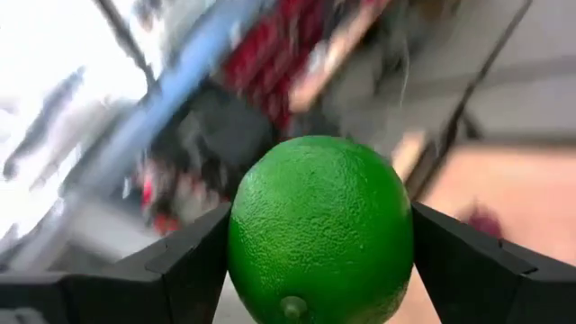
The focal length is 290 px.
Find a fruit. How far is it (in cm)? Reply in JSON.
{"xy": [320, 232], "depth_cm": 7.7}
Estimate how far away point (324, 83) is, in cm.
249.0
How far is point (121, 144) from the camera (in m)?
3.916
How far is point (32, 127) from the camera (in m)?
3.303
